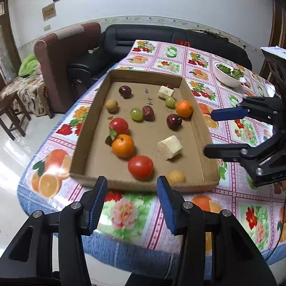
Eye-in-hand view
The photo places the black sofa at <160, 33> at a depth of 44.6 inches.
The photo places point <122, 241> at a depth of 5.4 inches.
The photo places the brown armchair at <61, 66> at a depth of 39.0 inches.
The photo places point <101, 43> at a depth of 50.9 inches.
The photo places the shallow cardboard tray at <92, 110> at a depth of 9.2 inches.
